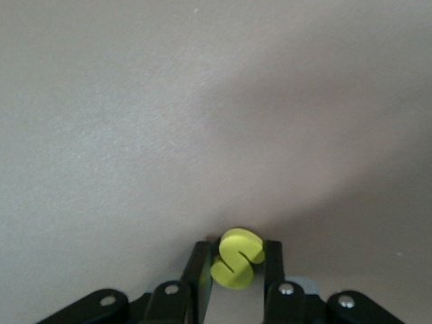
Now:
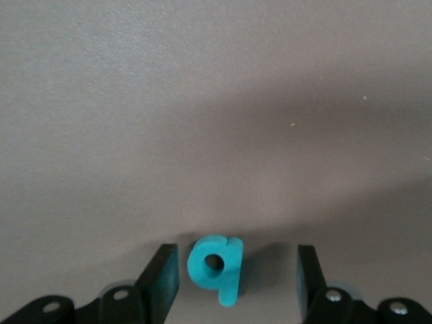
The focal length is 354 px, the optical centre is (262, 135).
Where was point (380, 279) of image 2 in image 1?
out of view
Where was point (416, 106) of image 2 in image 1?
[393, 283]
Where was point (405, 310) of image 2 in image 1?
on the gripper
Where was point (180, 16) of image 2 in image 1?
[153, 261]
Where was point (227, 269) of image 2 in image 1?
out of view
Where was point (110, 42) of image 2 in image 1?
hidden
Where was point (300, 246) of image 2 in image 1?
on the gripper
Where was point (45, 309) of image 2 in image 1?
on the gripper
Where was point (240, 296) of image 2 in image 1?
out of view
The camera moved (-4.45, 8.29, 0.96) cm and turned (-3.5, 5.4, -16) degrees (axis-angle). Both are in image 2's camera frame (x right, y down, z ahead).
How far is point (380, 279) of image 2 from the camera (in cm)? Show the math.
In image 1: out of view, so can't triangulate
Depth ~ 17.2 cm
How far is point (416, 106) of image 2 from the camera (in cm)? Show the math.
In image 1: (393, 283)
Lens distortion: small
With the camera's turn undone = (393, 283) rotated by (3.5, -5.4, 16) degrees = (314, 279)
Parallax in y = 279 - 106 = 173 px
Pixels from centre = 279 - 135 = 144 px
Depth = (focal length * move down - pixels from centre * move ahead) / parallax = (354 * 8.29 - 144 * 0.96) / 173 = (2934.66 - 138.24) / 173 = 2796.42 / 173 = 16.2 cm
